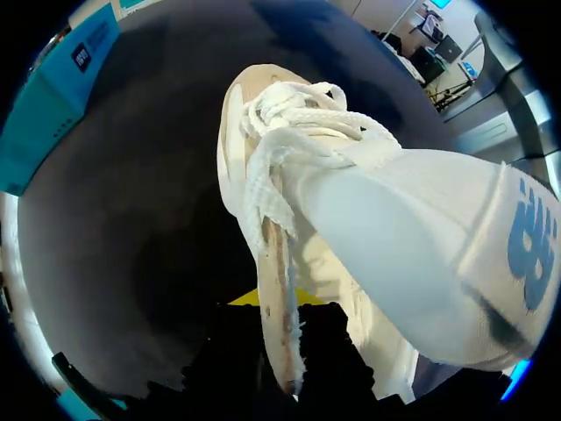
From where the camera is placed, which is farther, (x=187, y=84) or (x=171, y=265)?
(x=187, y=84)

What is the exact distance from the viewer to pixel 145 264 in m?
0.127

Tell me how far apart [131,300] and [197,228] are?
0.103 m

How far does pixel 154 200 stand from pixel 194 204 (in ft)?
0.129

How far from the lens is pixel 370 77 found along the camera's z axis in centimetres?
20.8

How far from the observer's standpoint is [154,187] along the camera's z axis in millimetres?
137

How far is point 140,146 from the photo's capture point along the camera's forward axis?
13.8 centimetres

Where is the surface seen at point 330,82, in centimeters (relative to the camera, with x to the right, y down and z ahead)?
(6.6, -16.9, 18.8)

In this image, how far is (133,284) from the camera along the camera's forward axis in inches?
4.80

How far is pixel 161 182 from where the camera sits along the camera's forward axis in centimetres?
13.9

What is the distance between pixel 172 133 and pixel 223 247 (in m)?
0.121

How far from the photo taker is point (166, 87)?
0.492 feet

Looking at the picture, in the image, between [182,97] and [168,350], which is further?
[182,97]

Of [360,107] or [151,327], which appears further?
[360,107]

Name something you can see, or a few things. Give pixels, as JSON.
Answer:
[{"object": "tongue", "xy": [422, 237]}]

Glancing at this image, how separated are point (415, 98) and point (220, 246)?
1.340 ft

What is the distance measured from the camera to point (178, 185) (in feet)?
0.465

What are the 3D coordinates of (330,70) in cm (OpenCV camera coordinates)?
(7.1, -20.0, 19.2)
